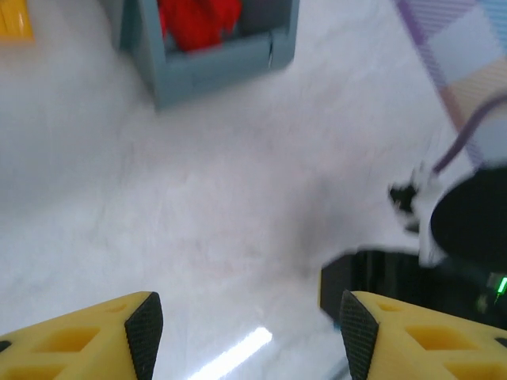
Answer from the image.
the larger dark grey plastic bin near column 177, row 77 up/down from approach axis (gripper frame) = up: 5 cm
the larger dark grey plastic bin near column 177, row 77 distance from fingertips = 21 cm
